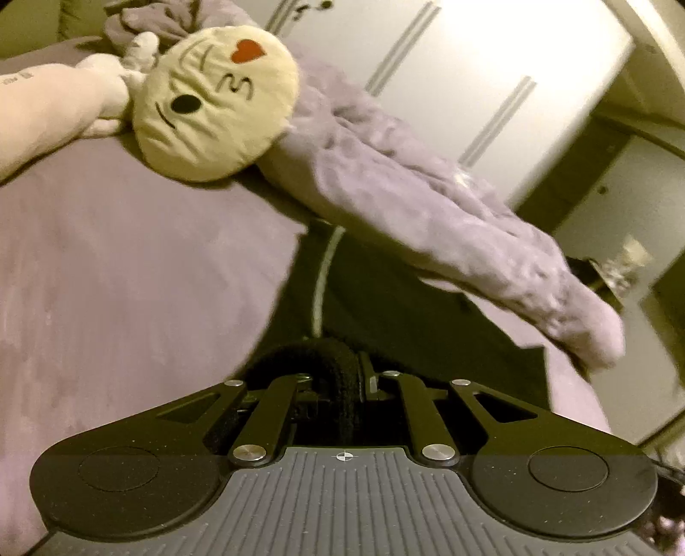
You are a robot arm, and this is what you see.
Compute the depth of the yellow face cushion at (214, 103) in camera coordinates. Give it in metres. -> I'd say 0.383 m.
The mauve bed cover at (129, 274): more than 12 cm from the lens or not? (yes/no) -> Yes.
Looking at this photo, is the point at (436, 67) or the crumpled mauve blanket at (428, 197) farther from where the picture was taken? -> The point at (436, 67) lies farther out.
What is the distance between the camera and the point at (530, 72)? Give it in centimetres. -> Its depth is about 148.9 cm.
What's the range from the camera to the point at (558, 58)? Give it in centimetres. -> Estimated at 136.6 cm.
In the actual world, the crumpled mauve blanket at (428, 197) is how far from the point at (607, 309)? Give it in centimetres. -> They're about 65.0 cm apart.
